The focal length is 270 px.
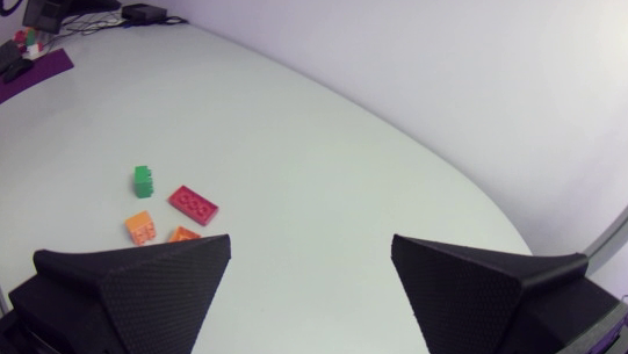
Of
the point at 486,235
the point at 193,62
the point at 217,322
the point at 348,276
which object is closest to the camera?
the point at 217,322

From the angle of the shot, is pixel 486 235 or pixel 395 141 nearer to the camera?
pixel 486 235

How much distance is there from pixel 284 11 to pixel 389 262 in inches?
28.85

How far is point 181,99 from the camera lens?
1.603 ft

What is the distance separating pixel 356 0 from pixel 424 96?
0.315 m

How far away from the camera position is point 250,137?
47.0 centimetres

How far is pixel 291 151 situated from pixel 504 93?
545 mm

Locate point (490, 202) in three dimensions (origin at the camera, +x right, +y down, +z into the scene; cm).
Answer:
(48.3, 7.2, 60.6)

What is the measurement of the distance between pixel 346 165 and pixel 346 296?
262mm

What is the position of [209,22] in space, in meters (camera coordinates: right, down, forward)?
(-0.400, -0.588, 0.829)

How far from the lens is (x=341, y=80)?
725mm

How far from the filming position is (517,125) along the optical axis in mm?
532

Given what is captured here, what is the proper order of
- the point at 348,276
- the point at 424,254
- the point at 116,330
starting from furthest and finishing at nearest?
the point at 348,276 > the point at 424,254 > the point at 116,330

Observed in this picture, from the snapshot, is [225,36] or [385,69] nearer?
[385,69]

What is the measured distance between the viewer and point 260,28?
2.470 feet

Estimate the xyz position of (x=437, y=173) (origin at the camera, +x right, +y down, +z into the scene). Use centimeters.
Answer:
(30.3, -0.8, 60.2)

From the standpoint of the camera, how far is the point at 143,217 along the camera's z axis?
0.257m

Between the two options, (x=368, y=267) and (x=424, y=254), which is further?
(x=368, y=267)

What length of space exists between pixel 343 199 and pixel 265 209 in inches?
5.31

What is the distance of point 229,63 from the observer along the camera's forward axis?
0.680 meters

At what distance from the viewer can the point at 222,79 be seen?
59.8 centimetres

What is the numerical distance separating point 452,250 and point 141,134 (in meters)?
0.472

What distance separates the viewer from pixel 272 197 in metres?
0.387
